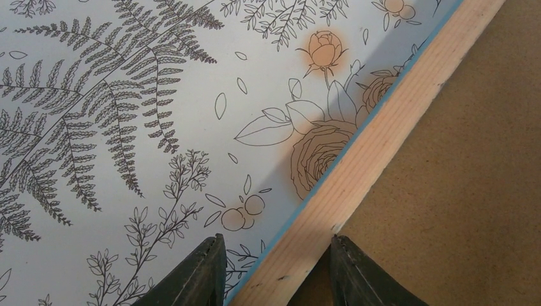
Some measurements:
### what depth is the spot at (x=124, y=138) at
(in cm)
11.9 cm

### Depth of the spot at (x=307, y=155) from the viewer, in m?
0.119 m

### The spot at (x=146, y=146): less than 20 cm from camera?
Yes

